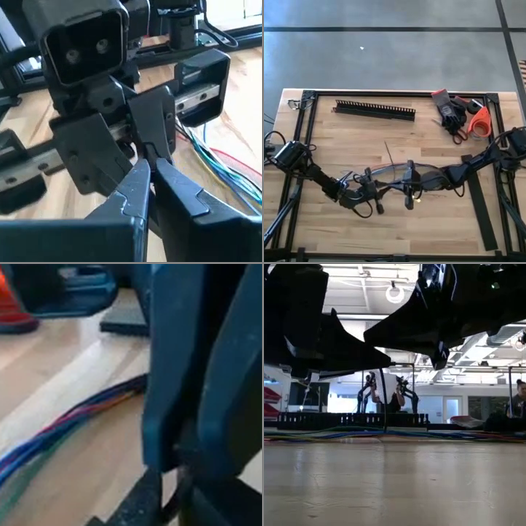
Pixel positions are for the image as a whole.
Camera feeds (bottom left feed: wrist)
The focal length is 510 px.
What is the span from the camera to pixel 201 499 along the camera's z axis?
0.083m

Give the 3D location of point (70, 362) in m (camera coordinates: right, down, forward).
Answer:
(-0.047, -0.025, 0.397)

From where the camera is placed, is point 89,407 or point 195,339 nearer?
point 195,339

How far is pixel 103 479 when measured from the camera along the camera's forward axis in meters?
0.262

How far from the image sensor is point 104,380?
0.367 meters

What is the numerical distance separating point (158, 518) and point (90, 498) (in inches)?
7.02

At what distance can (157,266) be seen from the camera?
10.3cm

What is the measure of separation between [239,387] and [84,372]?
301 mm

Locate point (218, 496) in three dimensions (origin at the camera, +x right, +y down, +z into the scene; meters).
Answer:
(0.014, 0.016, 0.083)

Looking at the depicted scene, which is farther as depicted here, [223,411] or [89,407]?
[89,407]

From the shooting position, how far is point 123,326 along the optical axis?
0.447 m

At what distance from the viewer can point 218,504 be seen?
0.258ft

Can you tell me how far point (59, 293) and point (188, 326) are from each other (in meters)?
0.093

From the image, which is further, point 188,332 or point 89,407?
point 89,407

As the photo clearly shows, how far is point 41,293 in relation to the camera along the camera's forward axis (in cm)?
17.8

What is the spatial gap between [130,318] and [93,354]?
0.069 meters

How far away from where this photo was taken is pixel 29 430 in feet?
1.006

